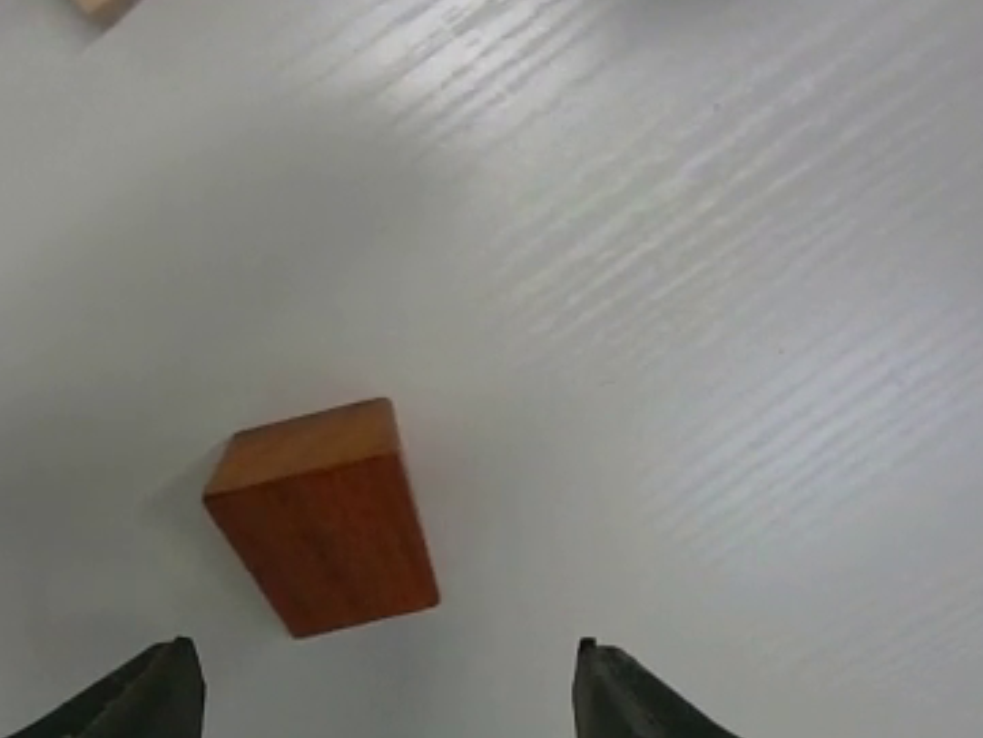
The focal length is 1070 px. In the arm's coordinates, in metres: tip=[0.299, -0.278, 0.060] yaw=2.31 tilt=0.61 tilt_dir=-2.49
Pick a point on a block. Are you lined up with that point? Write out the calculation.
Block: pixel (306, 494)
Where the gripper would land if lowered straight down: (377, 587)
Offset right in the picture ~ -0.010 m
Offset up in the picture ~ 0.020 m
Picture right, in the arm's axes = (cos(yaw), sin(yaw)) = (cos(2.31), sin(2.31)) = (-0.674, 0.739)
Picture up, in the arm's axes = (-sin(yaw), cos(yaw)) = (-0.739, -0.674)
Move = offset right * picture right + offset up * picture up = -0.010 * (-0.674, 0.739) + 0.020 * (-0.739, -0.674) = (-0.008, -0.021) m
New position = tip + move = (0.299, -0.278) + (-0.008, -0.021) = (0.291, -0.299) m
Distance to move = sqrt((-0.008)**2 + (-0.021)**2) = 0.022 m
Lined up (within 0.02 m)? 0.022 >= 0.02, so no
